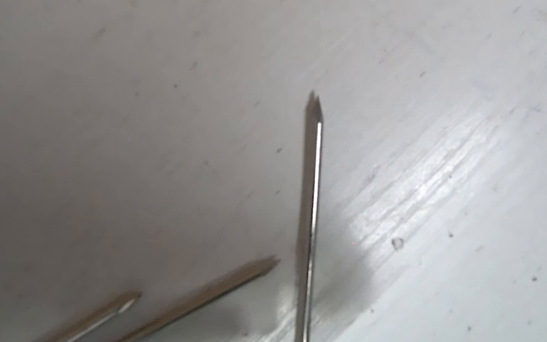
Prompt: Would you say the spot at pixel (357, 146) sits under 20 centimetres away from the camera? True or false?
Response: true

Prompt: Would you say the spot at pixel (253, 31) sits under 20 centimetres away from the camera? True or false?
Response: true

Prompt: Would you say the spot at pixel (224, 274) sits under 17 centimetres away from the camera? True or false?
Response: true

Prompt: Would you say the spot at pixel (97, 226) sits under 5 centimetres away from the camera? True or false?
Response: false

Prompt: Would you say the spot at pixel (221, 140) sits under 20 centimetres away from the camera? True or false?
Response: true

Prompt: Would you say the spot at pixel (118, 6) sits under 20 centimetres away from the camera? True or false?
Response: true

